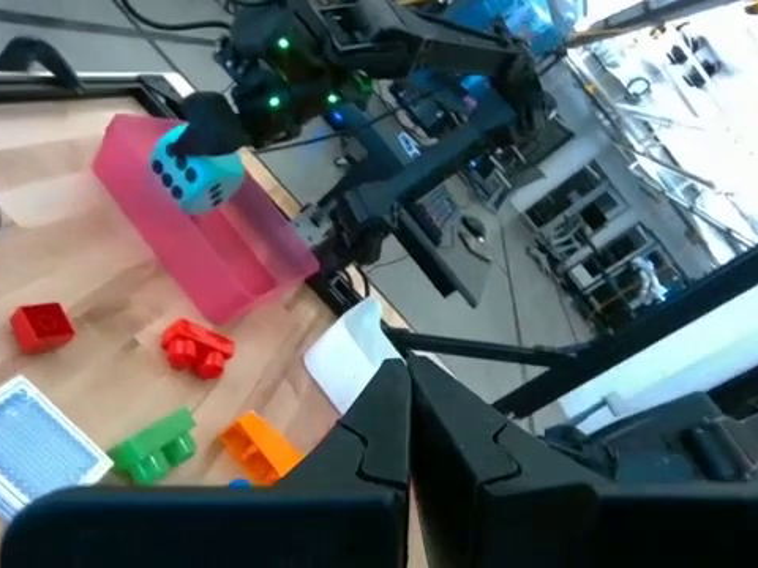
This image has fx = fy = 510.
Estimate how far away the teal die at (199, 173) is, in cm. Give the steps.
Actual size ≈ 9.6 cm
Edge pixels: (163, 136), (225, 199)
Size in pixels = √((225 − 163)² + (199 − 136)²) = 88 px
Depth = focal length × actual size ÷ size in pixels = 510 × 9.6 ÷ 88 = 55.6 cm
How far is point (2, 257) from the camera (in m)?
0.42
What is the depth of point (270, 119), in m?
0.52
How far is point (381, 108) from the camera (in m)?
1.27
